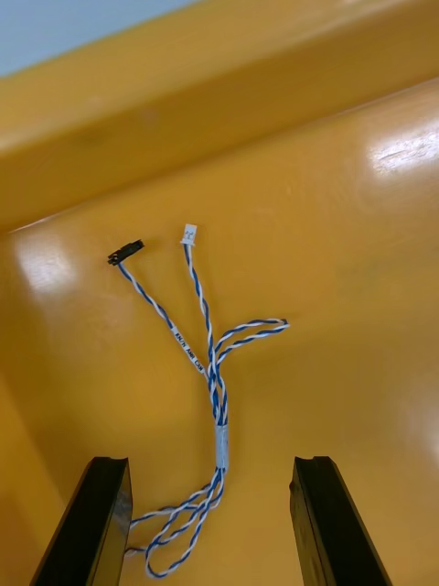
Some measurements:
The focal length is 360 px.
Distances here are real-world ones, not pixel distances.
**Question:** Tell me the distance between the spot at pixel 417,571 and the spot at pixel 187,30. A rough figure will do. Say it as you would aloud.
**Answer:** Twenty-four centimetres

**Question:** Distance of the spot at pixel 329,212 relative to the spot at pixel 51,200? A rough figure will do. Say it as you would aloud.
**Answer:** Eleven centimetres

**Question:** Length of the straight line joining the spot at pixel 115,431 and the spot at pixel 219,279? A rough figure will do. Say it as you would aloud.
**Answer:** Eight centimetres

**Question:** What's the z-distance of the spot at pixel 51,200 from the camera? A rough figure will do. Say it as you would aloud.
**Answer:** Thirteen centimetres

